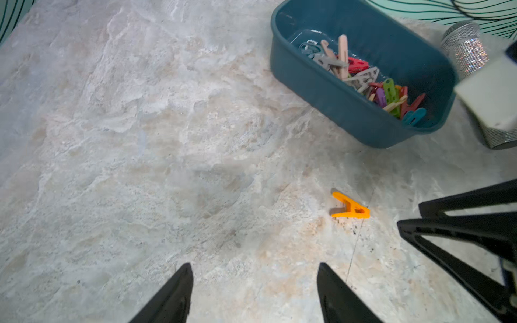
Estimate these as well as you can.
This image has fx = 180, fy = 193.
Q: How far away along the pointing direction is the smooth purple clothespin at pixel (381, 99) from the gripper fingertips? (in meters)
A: about 0.211 meters
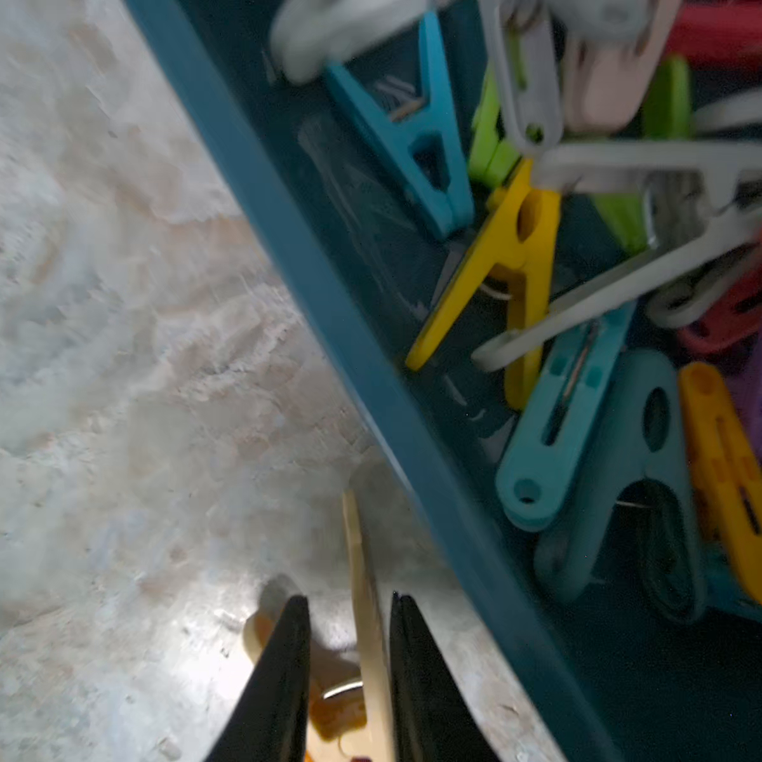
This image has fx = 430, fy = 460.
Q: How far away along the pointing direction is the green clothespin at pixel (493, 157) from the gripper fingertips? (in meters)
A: about 0.052 meters
